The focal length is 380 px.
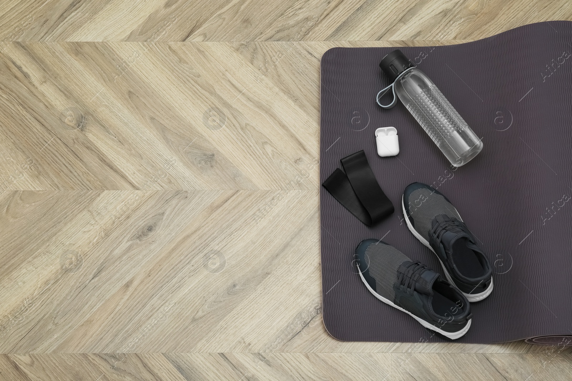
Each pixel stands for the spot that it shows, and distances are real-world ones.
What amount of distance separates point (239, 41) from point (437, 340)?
3.39ft

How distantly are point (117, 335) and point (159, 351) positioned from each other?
128 millimetres

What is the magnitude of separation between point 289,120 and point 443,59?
1.61 feet

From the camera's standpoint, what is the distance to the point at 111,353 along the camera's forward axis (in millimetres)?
1040

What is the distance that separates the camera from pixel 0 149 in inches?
44.9

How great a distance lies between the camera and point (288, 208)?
1.09 metres

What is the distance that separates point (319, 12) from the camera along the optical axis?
117cm

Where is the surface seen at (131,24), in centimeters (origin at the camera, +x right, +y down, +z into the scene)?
(-48, -52, 118)

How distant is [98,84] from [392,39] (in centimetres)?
91

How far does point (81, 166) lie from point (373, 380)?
103 cm

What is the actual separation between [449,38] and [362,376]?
101 cm

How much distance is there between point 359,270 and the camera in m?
1.03

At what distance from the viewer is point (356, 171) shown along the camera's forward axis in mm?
1069

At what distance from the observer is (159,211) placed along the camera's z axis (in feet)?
3.60

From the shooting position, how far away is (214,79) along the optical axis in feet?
3.77

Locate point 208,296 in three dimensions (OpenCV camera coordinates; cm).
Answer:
(-21, 30, 106)

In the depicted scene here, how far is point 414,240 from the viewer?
1.06m

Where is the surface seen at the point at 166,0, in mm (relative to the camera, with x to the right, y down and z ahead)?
(-376, -596, 1187)
